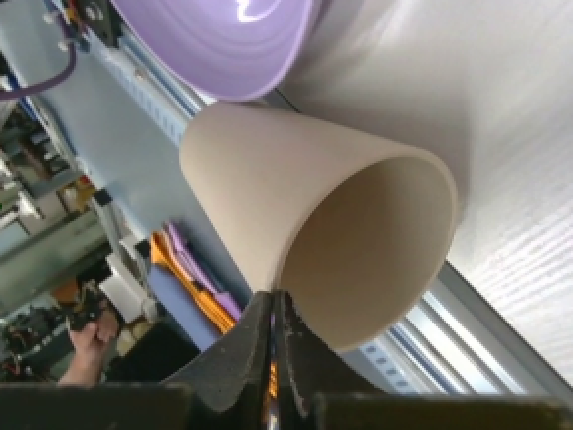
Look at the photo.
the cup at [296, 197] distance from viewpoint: 14.0 cm
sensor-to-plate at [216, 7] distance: 23.8 cm
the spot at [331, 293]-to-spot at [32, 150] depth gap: 285.2 cm
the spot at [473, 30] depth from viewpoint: 14.7 cm
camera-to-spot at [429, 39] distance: 16.1 cm
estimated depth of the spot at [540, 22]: 13.1 cm
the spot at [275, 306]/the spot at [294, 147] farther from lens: The spot at [294, 147]
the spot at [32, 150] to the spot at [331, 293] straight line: 338.1 cm
